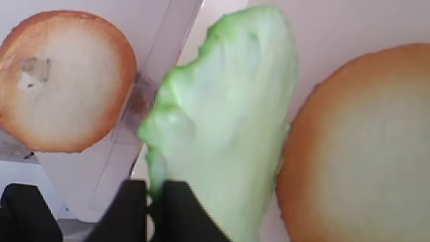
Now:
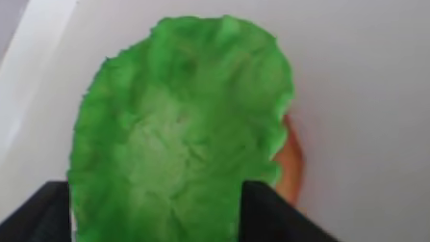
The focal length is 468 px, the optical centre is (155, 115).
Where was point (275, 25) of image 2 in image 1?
out of view
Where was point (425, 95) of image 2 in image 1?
out of view
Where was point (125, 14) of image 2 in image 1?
out of view
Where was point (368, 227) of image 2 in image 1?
out of view
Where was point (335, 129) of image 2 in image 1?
out of view
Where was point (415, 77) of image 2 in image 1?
out of view
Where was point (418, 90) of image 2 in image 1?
out of view
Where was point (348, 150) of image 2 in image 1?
out of view
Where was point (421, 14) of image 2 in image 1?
out of view
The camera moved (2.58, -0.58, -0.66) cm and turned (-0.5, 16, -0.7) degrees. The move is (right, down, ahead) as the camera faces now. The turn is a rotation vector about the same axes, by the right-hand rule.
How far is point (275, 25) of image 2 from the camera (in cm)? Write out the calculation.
Match in image 1: out of view, so can't triangulate
Depth by eye ≈ 18.9 cm
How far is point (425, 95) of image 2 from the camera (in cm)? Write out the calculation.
Match in image 1: out of view, so can't triangulate
Depth by eye ≈ 15.3 cm
